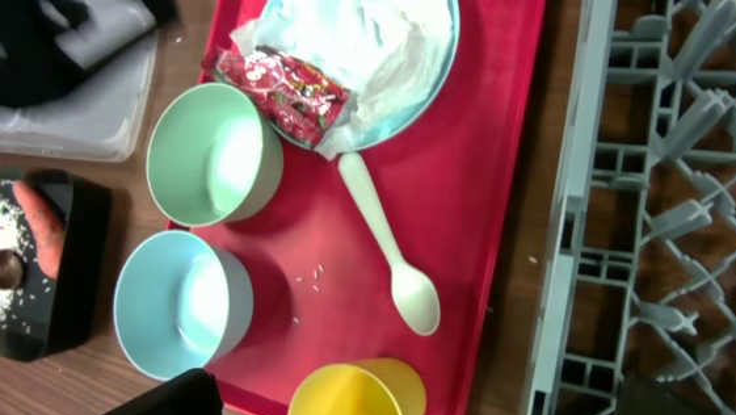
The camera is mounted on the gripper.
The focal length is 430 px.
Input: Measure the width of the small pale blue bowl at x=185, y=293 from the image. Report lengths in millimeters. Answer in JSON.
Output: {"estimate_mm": 117}
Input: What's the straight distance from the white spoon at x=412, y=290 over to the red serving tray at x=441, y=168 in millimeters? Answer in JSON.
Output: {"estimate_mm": 97}
